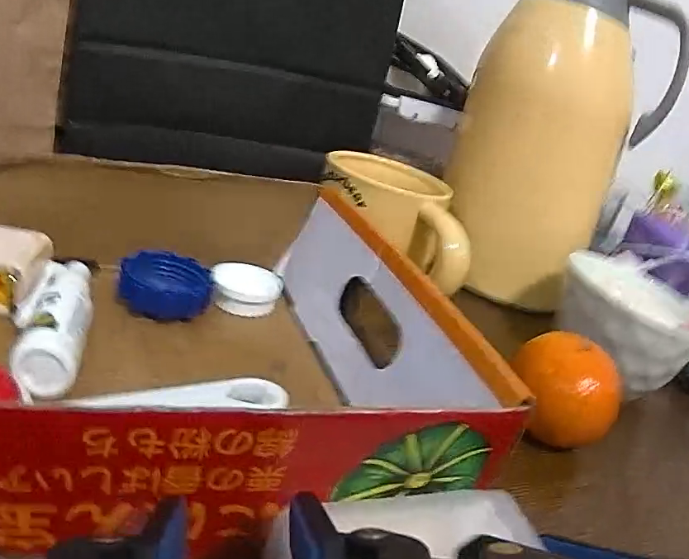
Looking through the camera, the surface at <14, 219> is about 323 millimeters away.
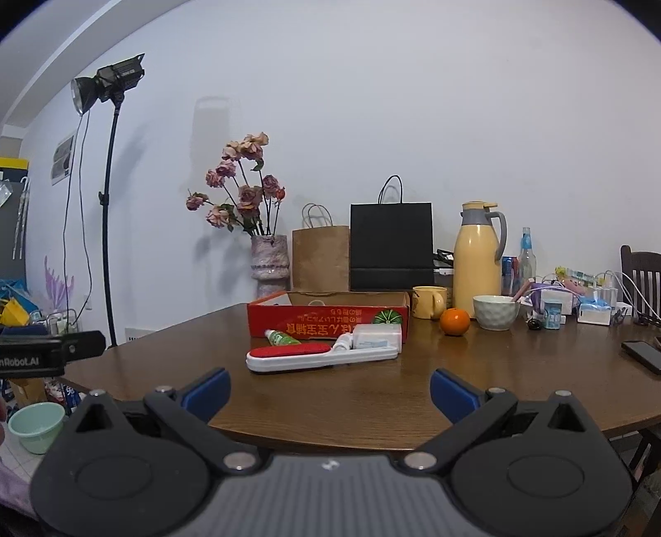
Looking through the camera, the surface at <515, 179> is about 879 millimeters away.
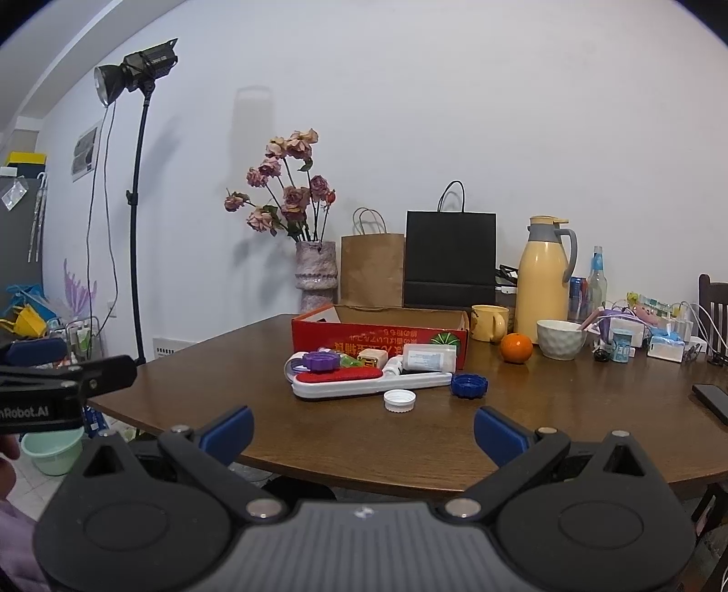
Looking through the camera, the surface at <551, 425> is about 367 millimeters away.
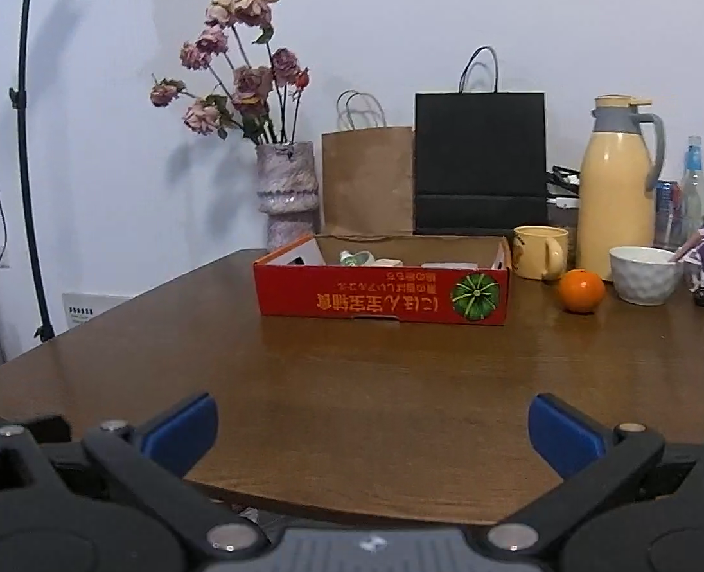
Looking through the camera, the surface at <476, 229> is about 889 millimeters away.
